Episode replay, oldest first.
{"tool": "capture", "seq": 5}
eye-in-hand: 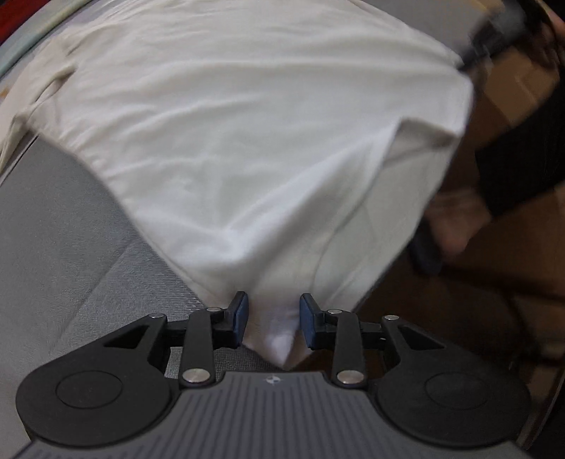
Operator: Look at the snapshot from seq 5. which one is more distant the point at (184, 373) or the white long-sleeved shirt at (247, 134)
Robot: The white long-sleeved shirt at (247, 134)
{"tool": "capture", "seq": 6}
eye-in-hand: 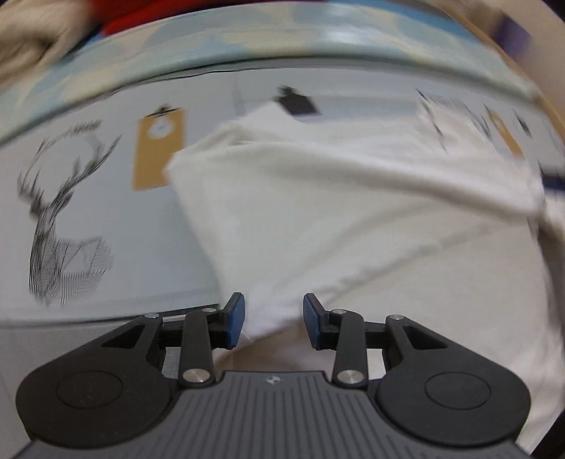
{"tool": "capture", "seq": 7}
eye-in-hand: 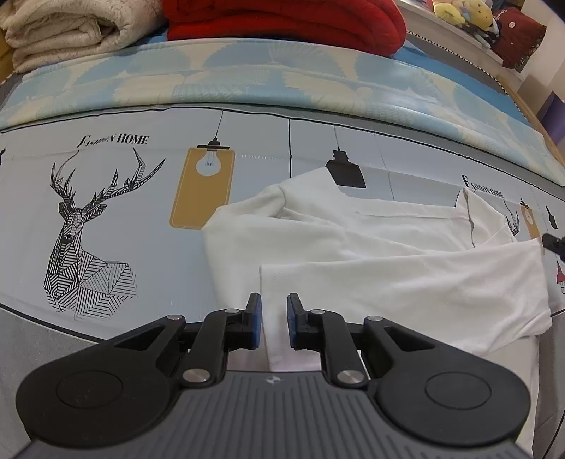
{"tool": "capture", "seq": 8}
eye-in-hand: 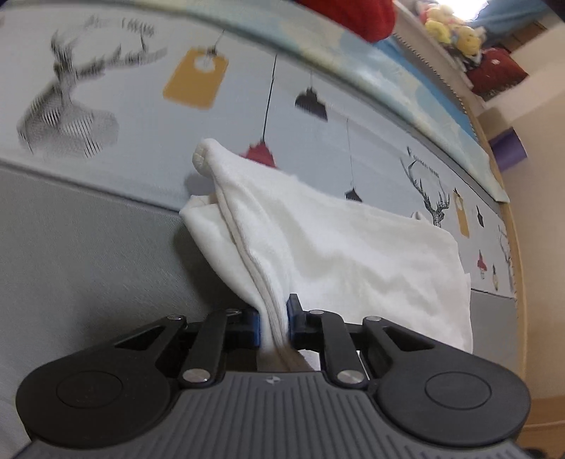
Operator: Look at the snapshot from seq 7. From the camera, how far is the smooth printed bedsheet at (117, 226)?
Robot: 9.7 in
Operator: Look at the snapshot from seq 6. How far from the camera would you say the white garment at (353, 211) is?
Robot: 9.0 in
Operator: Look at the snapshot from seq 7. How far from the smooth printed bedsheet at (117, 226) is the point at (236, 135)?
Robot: 7.4 in
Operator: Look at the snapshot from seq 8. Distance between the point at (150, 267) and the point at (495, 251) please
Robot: 35.7 in
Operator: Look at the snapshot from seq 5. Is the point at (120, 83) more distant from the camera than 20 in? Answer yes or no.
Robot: No
